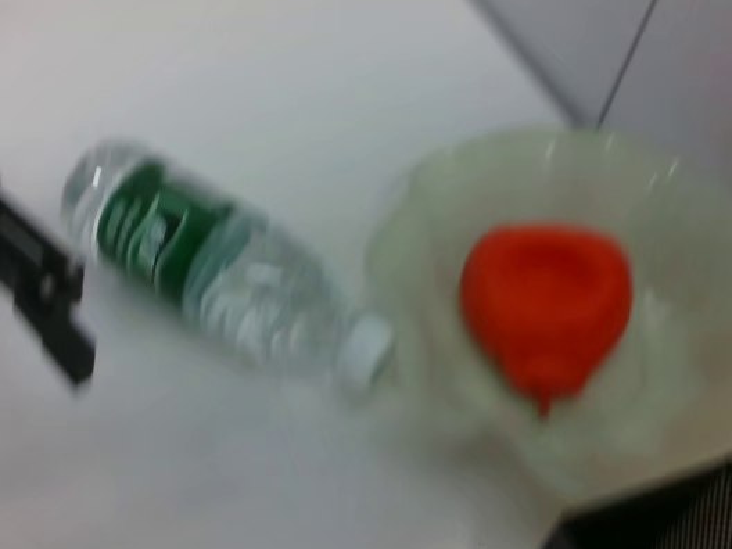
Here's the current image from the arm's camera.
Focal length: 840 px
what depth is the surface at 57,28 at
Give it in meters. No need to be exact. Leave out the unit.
0.56

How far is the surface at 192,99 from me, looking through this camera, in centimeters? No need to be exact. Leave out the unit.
53

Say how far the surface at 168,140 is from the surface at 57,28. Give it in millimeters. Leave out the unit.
127

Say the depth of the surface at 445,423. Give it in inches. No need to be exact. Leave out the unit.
16

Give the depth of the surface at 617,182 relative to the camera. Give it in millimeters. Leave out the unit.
467

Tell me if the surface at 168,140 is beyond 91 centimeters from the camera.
no

